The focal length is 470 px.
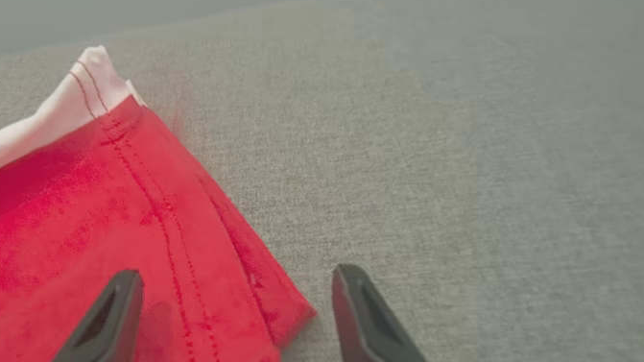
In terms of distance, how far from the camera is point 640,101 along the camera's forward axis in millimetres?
179

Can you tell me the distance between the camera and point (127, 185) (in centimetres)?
14.9

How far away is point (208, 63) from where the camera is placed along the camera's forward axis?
225 mm

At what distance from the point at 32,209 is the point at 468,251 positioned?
137 millimetres

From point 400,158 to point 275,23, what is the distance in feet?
0.38

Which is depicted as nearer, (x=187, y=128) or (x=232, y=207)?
(x=232, y=207)

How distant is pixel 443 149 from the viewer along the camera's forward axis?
0.17m

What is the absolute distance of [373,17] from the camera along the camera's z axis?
0.778ft

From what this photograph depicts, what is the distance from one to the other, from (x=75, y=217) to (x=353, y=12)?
165 millimetres

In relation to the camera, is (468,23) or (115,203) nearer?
(115,203)

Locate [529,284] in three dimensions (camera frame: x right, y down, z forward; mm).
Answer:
(53, 28, 133)

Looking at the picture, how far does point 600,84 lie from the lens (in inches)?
7.39

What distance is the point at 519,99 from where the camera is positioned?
0.18 meters

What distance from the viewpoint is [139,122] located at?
0.17 m

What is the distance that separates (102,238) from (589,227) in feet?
0.46

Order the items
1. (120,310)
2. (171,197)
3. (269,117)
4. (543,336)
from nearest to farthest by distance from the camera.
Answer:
(120,310)
(543,336)
(171,197)
(269,117)

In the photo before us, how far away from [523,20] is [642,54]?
45mm

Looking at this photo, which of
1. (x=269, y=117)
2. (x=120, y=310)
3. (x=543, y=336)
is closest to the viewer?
(x=120, y=310)

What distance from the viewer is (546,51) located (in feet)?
0.67

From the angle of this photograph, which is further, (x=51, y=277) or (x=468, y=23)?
(x=468, y=23)

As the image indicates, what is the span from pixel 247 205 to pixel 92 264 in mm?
54

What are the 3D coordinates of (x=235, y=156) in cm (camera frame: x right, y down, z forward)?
(-3.2, -0.9, 17.6)

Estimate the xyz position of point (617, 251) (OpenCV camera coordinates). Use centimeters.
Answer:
(7.7, 1.9, 13.9)
